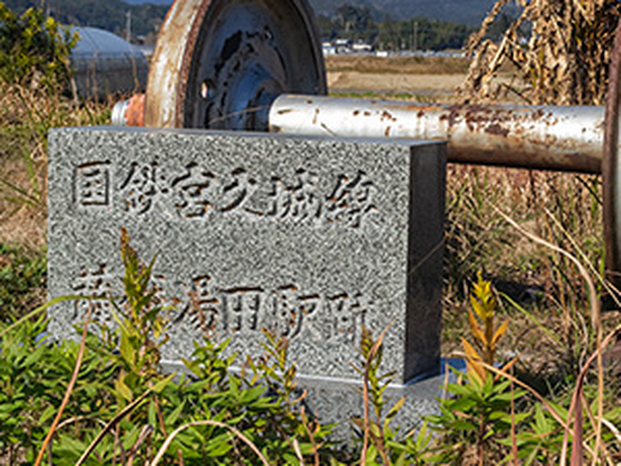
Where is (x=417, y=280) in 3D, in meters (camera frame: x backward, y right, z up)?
(-3.62, 0.34, -0.15)

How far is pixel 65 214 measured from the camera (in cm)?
393

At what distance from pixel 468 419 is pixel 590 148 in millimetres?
1718

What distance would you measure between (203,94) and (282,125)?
0.34 metres

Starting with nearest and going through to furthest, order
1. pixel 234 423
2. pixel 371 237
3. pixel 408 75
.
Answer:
pixel 234 423 → pixel 371 237 → pixel 408 75

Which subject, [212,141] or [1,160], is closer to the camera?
[212,141]

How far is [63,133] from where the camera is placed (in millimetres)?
3936

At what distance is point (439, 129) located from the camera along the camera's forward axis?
4222mm

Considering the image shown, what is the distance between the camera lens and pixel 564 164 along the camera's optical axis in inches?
159

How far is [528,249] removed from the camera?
218 inches

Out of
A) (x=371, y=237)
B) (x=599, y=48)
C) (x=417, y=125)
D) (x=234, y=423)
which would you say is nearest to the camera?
(x=234, y=423)

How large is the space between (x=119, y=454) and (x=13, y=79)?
38.3ft

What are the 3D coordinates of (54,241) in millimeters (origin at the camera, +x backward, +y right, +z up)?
(-3956, -871, -27)

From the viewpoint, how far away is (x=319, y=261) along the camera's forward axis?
12.0ft

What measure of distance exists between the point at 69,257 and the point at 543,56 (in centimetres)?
511

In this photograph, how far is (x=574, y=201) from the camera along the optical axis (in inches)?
217

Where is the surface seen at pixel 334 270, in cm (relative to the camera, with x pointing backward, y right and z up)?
(-363, 8, -12)

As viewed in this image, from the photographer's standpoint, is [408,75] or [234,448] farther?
[408,75]

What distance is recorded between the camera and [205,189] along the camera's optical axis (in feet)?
12.3

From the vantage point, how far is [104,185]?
153 inches

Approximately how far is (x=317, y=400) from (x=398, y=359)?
288 millimetres

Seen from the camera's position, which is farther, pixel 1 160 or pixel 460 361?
pixel 1 160

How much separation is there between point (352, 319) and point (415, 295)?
8.4 inches
